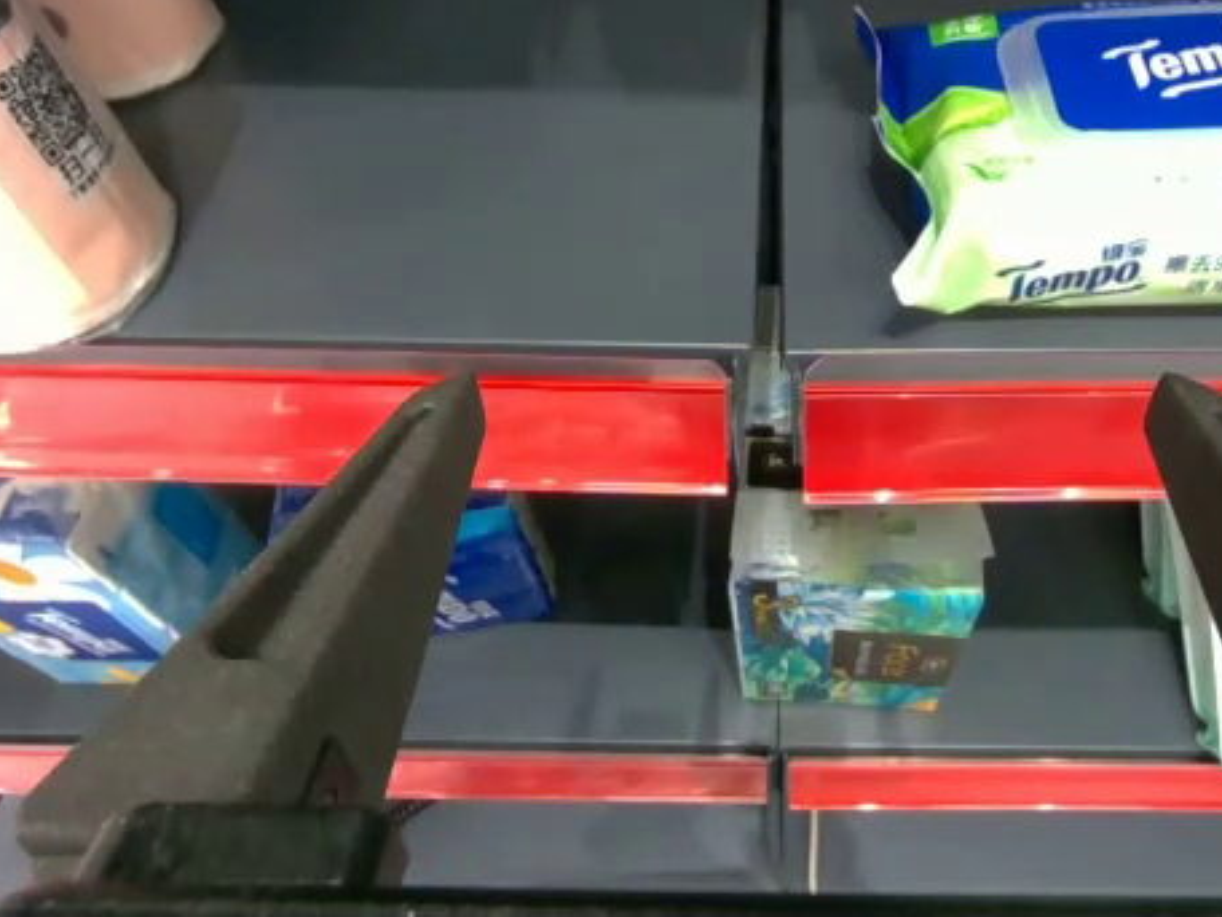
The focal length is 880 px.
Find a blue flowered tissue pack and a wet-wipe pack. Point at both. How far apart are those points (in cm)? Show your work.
Blue flowered tissue pack: at (856, 585), depth: about 45.0 cm
Wet-wipe pack: at (1193, 151), depth: about 24.0 cm
Difference in the image plane: about 17.0 cm
Depth difference = 45.0 - 24.0 = 21.0 cm
Distance = sqrt(difference in the image plane^2 + depth difference^2) = sqrt(17.0^2 + 21.0^2) = 27.0 cm
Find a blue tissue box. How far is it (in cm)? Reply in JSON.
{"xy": [497, 591], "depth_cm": 60.6}
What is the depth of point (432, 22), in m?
0.363
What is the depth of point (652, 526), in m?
0.681
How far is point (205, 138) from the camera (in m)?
0.325
